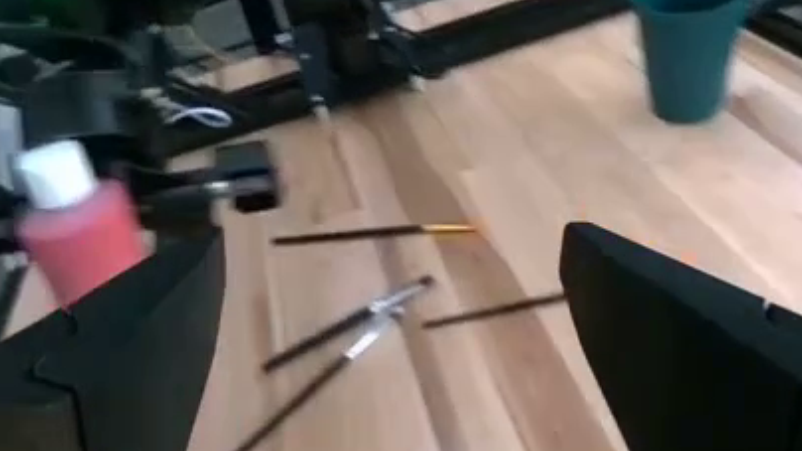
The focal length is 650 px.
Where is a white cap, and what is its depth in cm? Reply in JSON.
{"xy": [56, 167], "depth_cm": 29.2}
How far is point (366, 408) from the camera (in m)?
0.391
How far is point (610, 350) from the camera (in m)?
0.091
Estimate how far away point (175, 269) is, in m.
0.086
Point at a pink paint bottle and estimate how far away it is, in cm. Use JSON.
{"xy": [78, 227], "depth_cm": 29.4}
